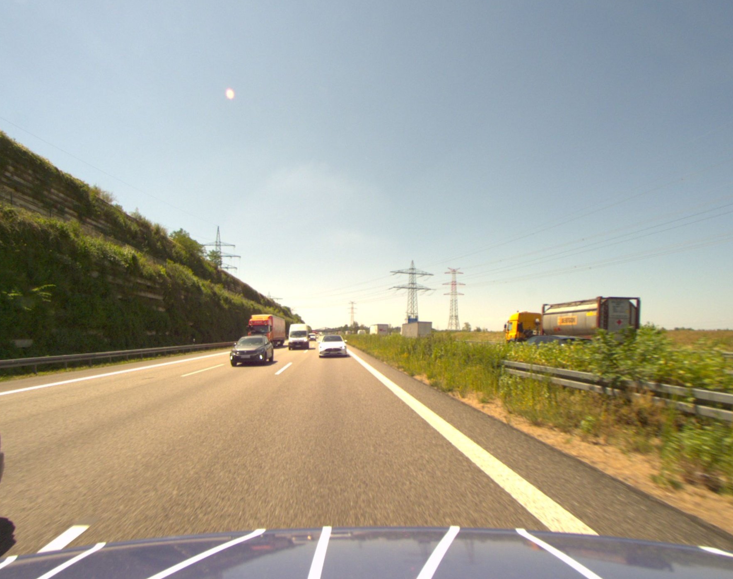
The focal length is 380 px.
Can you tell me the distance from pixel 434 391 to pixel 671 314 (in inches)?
775

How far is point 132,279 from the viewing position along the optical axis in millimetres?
30902

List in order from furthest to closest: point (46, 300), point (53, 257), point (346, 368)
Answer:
point (53, 257), point (46, 300), point (346, 368)

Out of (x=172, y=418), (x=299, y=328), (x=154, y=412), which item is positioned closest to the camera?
(x=172, y=418)

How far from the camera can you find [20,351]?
17.6m

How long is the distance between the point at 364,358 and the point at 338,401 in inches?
558

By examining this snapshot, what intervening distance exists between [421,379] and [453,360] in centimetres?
125

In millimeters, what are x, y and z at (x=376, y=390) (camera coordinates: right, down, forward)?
(216, 2888, 10486)

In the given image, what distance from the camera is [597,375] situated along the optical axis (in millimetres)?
6492

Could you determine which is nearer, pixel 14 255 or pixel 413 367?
pixel 413 367

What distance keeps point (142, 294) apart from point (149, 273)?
8.86ft

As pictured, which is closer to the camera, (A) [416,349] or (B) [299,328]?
(A) [416,349]

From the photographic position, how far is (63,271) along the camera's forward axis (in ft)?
74.5

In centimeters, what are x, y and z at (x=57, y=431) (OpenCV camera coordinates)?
(-566, 256, 604)

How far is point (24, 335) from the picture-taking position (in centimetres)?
1826

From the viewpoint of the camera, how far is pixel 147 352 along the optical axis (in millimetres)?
25359

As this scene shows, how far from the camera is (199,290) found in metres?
48.3

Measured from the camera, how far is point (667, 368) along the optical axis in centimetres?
514

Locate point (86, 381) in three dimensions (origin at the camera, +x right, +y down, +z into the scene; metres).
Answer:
(-11.39, 3.65, 13.76)

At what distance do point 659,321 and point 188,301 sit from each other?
43.5 meters

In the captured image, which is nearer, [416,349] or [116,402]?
[116,402]

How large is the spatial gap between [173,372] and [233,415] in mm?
10790

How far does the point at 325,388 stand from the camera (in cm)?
1107
